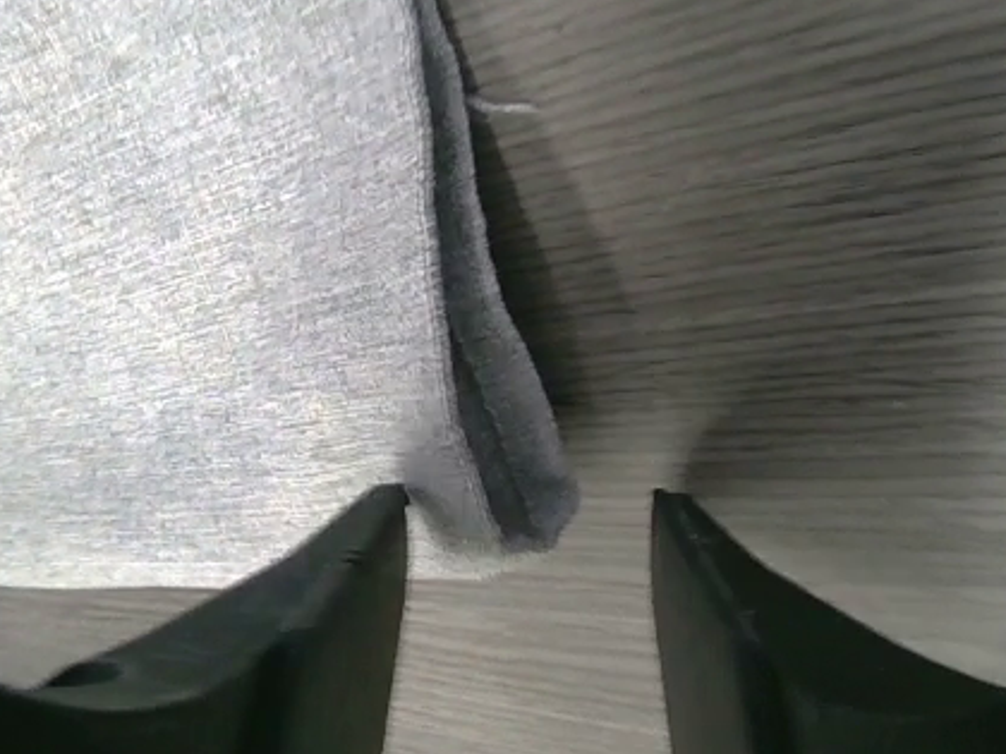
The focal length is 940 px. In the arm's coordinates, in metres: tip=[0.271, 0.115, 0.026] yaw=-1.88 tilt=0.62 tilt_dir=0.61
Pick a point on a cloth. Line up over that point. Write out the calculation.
Cloth: pixel (137, 286)
Spot straight below the gripper: (530, 506)
Gap right in the picture ≈ -0.089 m
Gap up in the picture ≈ 0.019 m
Picture right, in the arm's axes = (cos(yaw), sin(yaw)) = (cos(-1.88), sin(-1.88)) = (-0.304, -0.953)
Picture up, in the arm's axes = (-sin(yaw), cos(yaw)) = (0.953, -0.304)
Move = gap right × picture right + gap up × picture up = -0.089 × (-0.304, -0.953) + 0.019 × (0.953, -0.304) = (0.045, 0.079) m
Target = tip + move = (0.271, 0.115) + (0.045, 0.079) = (0.316, 0.194) m
Distance to move = √(0.045² + 0.079²) = 0.091 m
Lined up to begin with (within 0.02 m)? 0.091 ≥ 0.02, so no
